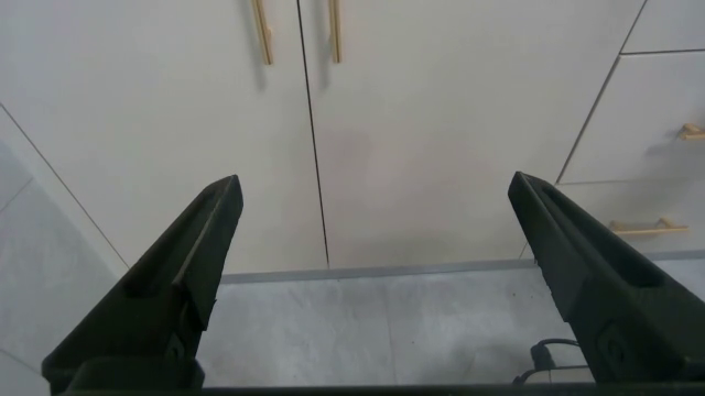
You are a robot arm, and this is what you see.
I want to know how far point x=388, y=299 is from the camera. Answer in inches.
30.9in.
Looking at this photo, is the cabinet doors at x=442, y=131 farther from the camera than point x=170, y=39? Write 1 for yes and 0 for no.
1
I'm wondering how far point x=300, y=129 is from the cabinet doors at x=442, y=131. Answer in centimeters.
About 20.0cm apart.
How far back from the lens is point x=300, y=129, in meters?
It's about 0.490m away.
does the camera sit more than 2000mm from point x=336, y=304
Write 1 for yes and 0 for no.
0
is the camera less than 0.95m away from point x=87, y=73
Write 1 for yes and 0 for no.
1
